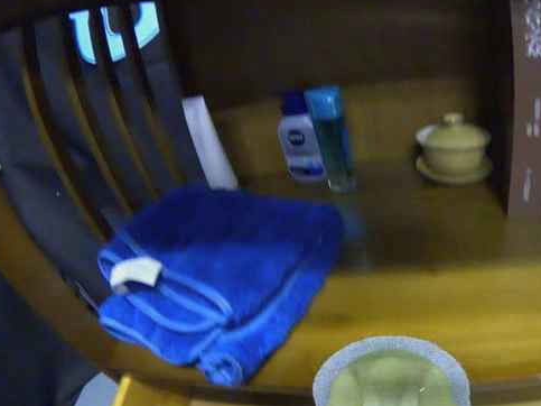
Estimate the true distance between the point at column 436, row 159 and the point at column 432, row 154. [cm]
0.8
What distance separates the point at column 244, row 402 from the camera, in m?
0.332
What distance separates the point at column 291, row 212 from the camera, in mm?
302
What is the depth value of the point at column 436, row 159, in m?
0.363
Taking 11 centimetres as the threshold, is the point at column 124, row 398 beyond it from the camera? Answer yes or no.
Yes
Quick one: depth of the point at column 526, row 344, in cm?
17.3
